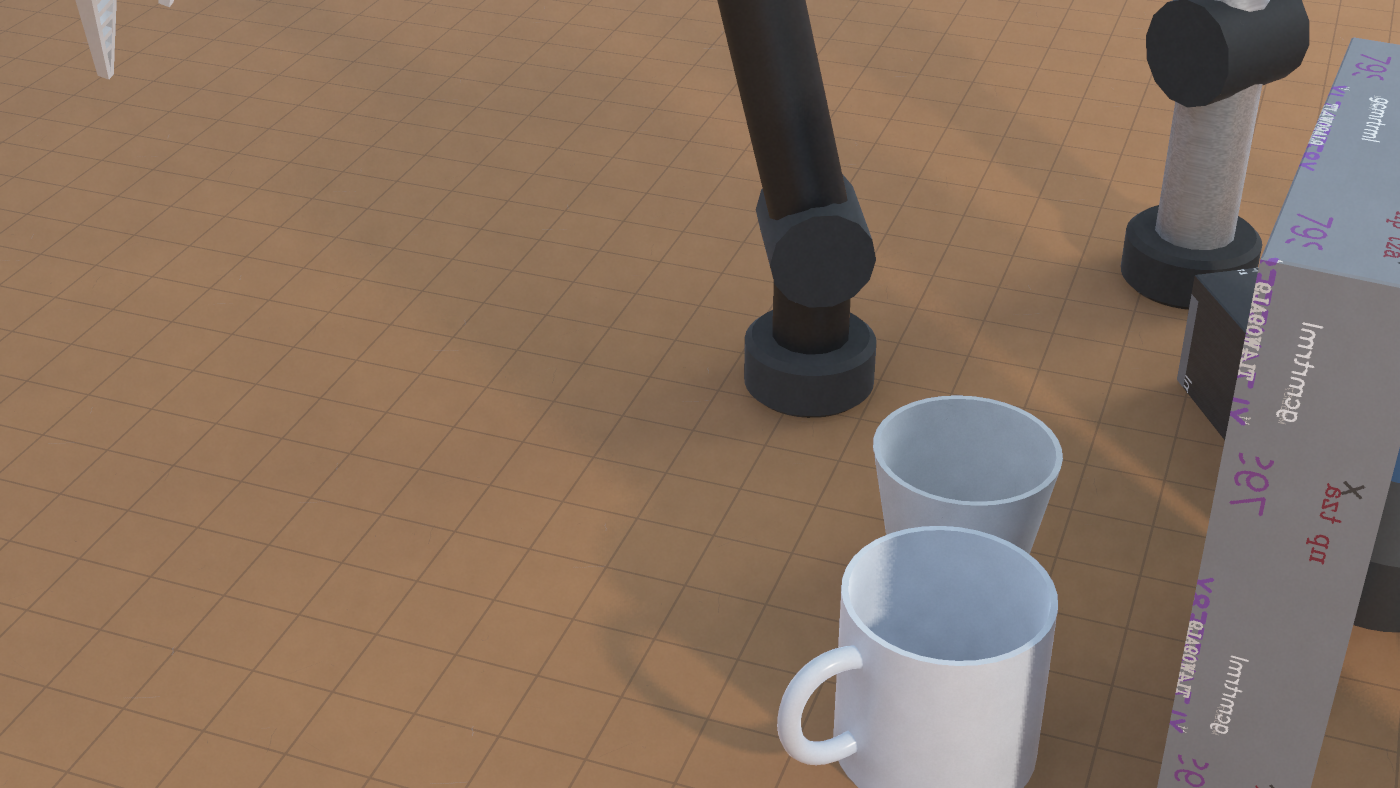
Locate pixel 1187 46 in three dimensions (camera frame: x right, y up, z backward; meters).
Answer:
(0.280, 0.200, -1.055)

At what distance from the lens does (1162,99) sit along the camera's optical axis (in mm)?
1386

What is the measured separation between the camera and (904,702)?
0.757 metres

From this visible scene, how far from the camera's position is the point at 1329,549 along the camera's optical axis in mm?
627

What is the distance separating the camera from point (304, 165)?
1.297m

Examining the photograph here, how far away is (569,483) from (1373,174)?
1.585ft

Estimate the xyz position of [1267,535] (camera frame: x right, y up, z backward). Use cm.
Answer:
(19.6, -4.9, -63.5)

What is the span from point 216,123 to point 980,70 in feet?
1.912

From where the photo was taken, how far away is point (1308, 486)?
2.028ft

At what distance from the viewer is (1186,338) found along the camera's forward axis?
1.049 m

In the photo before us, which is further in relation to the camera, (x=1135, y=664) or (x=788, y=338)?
(x=788, y=338)

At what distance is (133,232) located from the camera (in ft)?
3.992

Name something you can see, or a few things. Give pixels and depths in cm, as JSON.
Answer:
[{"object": "cup", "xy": [966, 467], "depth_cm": 92.8}]

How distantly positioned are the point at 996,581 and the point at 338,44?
862 millimetres

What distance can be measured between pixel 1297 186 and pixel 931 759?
288 mm

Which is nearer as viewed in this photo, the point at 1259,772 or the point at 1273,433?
the point at 1273,433

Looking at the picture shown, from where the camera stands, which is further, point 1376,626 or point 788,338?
point 788,338

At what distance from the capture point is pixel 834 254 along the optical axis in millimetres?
982
